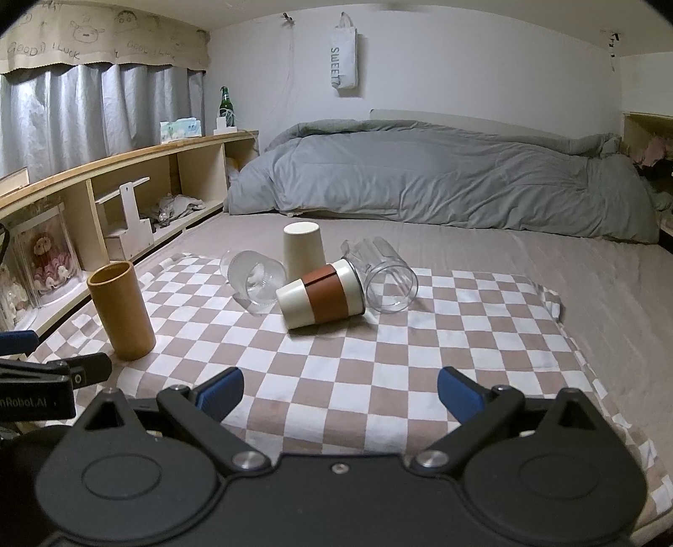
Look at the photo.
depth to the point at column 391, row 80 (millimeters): 1146
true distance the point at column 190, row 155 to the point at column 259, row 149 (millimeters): 375
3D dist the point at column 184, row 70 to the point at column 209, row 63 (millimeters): 201
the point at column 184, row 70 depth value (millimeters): 1057
